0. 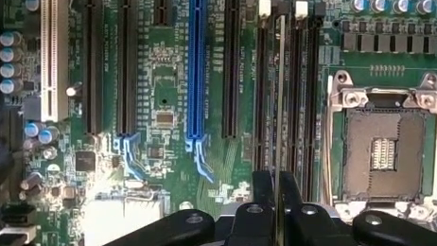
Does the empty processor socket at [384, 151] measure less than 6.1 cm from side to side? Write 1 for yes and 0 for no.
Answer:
1
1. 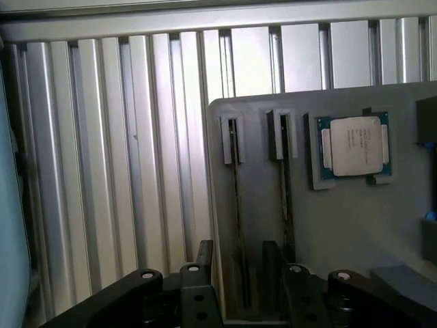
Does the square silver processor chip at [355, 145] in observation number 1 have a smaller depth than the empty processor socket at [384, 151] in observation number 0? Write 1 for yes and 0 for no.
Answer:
1
